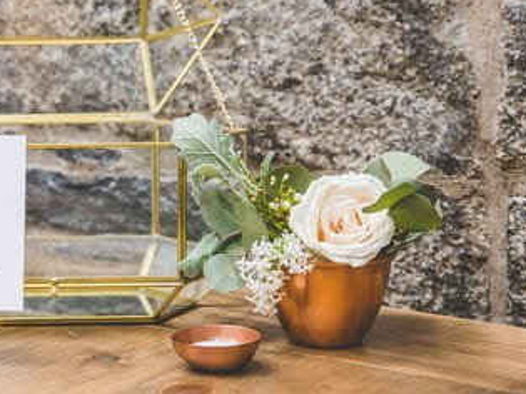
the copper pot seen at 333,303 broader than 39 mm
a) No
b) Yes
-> b) Yes
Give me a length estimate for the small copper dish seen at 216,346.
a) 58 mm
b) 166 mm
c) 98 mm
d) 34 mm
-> a) 58 mm
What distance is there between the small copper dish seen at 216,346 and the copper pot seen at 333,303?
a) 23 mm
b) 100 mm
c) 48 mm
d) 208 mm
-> b) 100 mm
